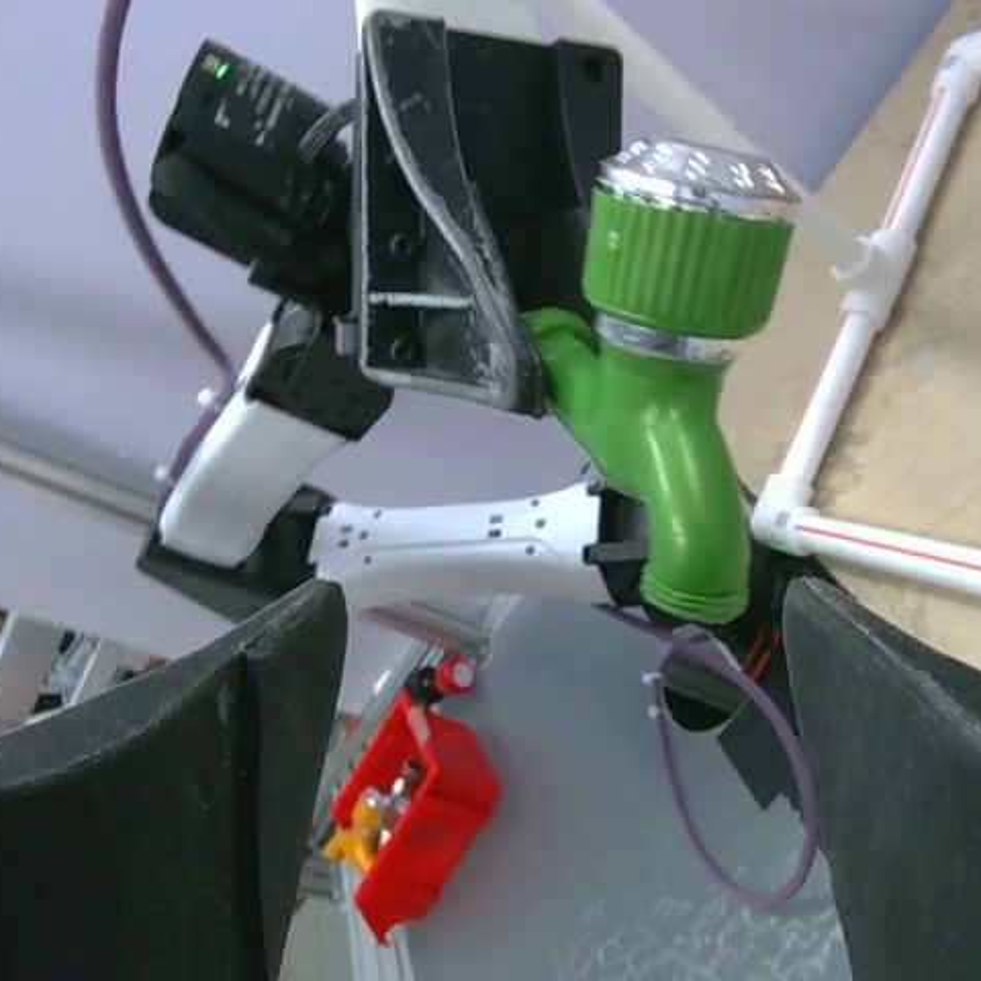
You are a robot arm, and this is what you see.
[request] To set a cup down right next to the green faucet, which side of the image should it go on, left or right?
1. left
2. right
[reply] 2. right
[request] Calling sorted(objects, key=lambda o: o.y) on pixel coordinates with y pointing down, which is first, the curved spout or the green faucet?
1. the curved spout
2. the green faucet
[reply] 2. the green faucet
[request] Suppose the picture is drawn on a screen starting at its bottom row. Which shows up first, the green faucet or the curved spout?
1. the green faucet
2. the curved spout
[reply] 2. the curved spout
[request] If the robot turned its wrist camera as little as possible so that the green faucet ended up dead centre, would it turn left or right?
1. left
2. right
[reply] 2. right
